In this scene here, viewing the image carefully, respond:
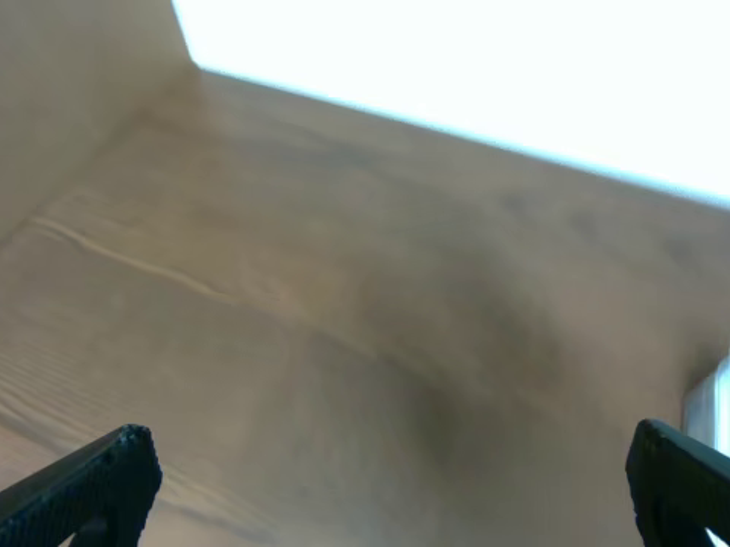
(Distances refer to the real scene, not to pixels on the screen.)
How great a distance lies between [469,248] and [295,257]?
0.197m

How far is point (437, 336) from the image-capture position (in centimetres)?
49.9

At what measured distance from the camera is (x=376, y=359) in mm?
488

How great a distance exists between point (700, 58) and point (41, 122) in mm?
745

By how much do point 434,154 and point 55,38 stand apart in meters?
0.480

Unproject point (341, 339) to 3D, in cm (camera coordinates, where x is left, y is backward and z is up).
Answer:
(2.3, -50.3, -6.7)

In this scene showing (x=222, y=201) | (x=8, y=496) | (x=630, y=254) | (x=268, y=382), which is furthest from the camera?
(x=222, y=201)

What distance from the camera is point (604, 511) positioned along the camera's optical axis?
0.400m

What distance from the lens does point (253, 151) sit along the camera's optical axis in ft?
2.200

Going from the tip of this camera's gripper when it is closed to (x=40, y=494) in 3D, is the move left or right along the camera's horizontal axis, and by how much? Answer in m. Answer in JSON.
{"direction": "left", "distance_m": 0.046}

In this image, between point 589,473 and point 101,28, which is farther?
point 101,28

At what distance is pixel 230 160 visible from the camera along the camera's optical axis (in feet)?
2.167

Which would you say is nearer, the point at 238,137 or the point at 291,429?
the point at 291,429

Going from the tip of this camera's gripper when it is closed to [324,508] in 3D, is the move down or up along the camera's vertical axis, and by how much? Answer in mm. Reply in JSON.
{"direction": "down", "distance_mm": 163}

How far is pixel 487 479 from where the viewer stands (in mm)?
419

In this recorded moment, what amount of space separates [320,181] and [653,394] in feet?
1.441

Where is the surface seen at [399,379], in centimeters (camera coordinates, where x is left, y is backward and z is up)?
(-3.3, -47.5, -10.2)

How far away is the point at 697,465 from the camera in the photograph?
73 millimetres

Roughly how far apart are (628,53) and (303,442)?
515 millimetres

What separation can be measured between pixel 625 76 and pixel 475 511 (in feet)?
1.554

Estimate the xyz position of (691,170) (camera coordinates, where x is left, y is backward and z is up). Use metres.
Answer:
(-0.397, -0.583, 0.125)

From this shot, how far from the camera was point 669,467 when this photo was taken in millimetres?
80

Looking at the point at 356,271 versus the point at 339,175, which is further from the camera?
the point at 339,175

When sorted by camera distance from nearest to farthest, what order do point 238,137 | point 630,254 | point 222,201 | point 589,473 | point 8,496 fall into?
1. point 8,496
2. point 589,473
3. point 630,254
4. point 222,201
5. point 238,137

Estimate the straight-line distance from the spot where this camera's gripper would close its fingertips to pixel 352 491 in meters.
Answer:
0.358

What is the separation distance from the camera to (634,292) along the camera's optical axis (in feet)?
1.700

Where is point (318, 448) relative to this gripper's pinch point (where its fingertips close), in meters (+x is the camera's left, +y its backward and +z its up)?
(0.043, -0.346, -0.123)
